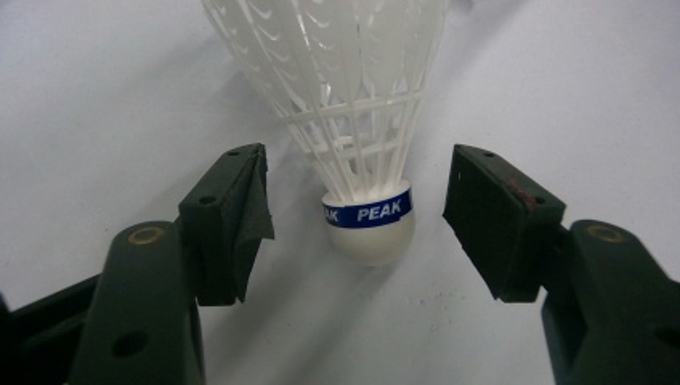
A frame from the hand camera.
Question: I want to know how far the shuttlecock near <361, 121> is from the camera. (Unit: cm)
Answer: Around 8 cm.

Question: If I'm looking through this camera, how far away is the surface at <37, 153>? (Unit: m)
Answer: Estimated at 0.10 m.

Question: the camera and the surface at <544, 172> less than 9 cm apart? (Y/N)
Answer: N

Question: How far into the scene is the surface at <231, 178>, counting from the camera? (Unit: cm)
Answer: Looks like 7 cm.

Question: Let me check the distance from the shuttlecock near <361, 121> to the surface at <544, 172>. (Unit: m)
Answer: Roughly 0.09 m.

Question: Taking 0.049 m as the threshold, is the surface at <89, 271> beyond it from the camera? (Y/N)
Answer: Y

